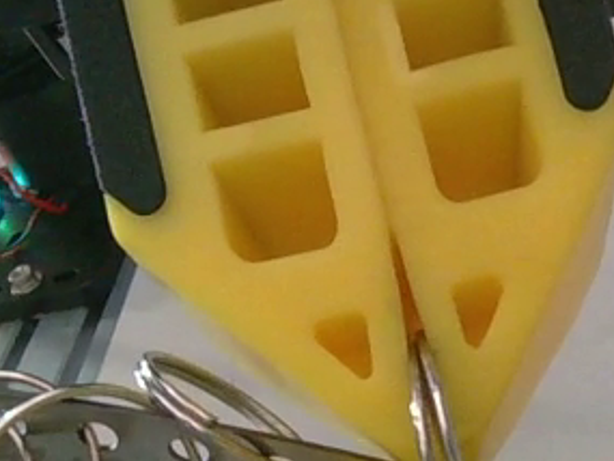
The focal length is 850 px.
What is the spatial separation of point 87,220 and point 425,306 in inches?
13.51

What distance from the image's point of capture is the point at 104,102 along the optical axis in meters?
0.082

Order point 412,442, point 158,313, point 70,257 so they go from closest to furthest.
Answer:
point 412,442 < point 158,313 < point 70,257

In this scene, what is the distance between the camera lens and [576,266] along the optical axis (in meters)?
0.080

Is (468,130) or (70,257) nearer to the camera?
(468,130)

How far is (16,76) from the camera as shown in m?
0.389

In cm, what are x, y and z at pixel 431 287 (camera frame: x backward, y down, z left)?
(-7.6, 0.5, -1.1)

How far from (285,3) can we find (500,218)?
0.028m

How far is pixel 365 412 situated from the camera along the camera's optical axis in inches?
2.96

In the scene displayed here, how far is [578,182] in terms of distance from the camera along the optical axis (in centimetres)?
7.5

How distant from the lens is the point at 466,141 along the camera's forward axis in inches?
3.24

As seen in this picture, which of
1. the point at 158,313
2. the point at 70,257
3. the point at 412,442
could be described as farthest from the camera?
the point at 70,257

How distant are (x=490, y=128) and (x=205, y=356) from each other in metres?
0.246

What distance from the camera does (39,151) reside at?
1.340 feet

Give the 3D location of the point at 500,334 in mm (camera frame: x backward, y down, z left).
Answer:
(-75, 9, -18)

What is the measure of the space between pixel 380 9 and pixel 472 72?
1.0cm

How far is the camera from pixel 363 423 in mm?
76

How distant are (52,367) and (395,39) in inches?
11.53

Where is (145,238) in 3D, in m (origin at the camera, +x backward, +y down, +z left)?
(-0.080, 0.001, 0.014)

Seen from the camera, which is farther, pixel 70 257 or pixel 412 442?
pixel 70 257

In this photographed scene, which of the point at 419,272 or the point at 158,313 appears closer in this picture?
the point at 419,272

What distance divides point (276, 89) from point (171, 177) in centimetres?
1.4

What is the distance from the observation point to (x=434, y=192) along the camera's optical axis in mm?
77
